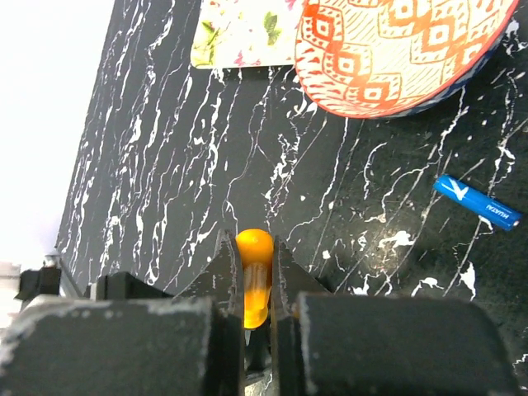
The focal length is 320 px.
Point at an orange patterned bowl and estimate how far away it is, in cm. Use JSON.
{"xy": [374, 58], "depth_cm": 21.5}
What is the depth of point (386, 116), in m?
0.163
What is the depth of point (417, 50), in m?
0.200
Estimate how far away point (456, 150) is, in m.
0.186
